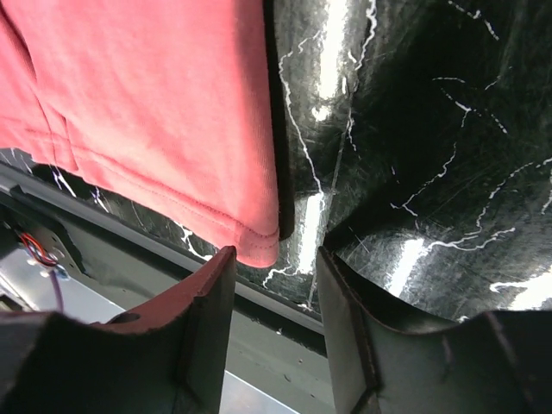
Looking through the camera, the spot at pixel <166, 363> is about 5.9 cm away.
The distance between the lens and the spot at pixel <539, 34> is 7.3 cm.
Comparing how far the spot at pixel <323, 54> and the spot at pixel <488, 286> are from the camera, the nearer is the spot at pixel <323, 54>.
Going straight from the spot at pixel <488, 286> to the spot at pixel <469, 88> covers 7.3 cm.
